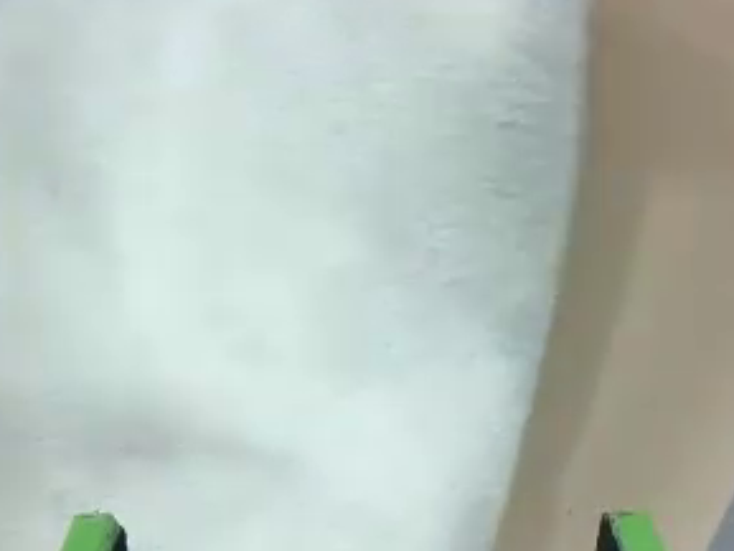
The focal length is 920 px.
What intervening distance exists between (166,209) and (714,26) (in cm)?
13.5

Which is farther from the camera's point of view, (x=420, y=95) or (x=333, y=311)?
(x=333, y=311)

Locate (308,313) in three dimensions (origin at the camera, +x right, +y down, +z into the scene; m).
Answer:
(-0.013, 0.009, 0.208)

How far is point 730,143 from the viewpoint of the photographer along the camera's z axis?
0.206 meters

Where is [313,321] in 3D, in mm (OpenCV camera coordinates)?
(-12, 10, 208)

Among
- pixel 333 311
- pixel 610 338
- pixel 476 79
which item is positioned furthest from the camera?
pixel 610 338

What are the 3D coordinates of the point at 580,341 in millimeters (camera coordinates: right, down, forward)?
(54, 16, 229)

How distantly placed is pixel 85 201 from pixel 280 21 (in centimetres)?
6.7

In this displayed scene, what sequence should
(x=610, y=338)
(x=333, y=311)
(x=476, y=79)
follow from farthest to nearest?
(x=610, y=338)
(x=333, y=311)
(x=476, y=79)

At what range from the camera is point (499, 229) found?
0.190m

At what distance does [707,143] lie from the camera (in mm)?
208

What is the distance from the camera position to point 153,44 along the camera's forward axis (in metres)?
0.201

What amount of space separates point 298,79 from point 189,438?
93mm

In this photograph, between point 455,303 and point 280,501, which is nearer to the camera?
point 455,303

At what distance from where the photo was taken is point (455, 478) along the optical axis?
8.23 inches

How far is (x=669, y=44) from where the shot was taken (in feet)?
0.665

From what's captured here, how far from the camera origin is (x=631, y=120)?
8.27 inches

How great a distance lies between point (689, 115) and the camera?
0.207 metres

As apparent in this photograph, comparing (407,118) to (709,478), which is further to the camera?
(709,478)

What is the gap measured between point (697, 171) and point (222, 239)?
0.370ft

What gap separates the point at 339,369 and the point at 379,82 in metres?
0.065

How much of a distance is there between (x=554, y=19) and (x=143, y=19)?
0.091 meters

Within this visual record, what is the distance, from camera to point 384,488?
21.4 centimetres
